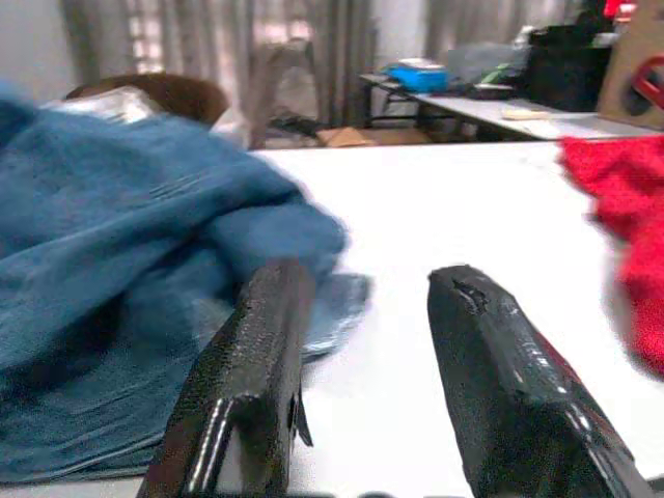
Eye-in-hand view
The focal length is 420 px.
> Distance of the point at (221, 366) from the lens?
[a] 10.4 cm
[b] 6.3 cm
b
> If you measured from the camera, how much farther would the point at (355, 432) be than the point at (8, 300)?
[a] 6.2 cm
[b] 27.2 cm
[c] 16.6 cm
[d] 10.2 cm
a
> Is the jeans near (115, 260) more in the foreground than the point at (231, 158)?
[a] Yes
[b] No
a
